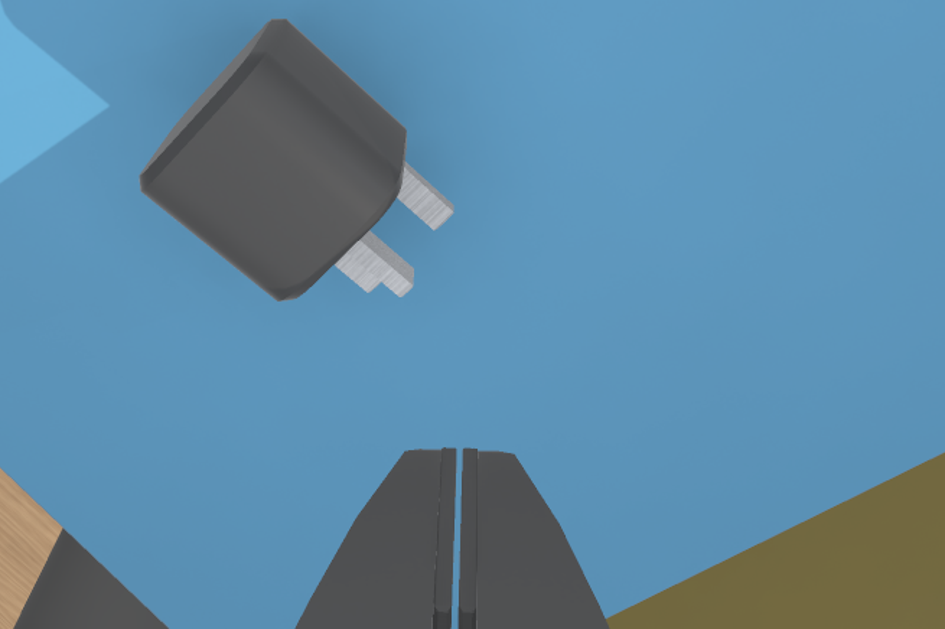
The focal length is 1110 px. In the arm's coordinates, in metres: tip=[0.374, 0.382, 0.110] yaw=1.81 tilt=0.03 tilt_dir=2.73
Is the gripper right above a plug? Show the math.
Plug: pixel (290, 170)
Going straight down, the gripper lands at: (458, 151)
Offset right in the image ≈ -0.032 m
Offset up in the image ≈ 0.011 m
Image right, in the arm's axes = (cos(yaw), sin(yaw)) = (cos(1.81), sin(1.81)) = (-0.237, 0.972)
Image up, in the arm's axes = (-sin(yaw), cos(yaw)) = (-0.972, -0.237)
Move = offset right × image right + offset up × image up = -0.032 × (-0.237, 0.972) + 0.011 × (-0.972, -0.237) = (-0.003, -0.034) m
New position = tip + move = (0.374, 0.382) + (-0.003, -0.034) = (0.371, 0.348) m
Distance to move = √((-0.003)² + (-0.034)²) = 0.034 m
Lined up (within 0.02 m)? 0.034 ≥ 0.02, so no
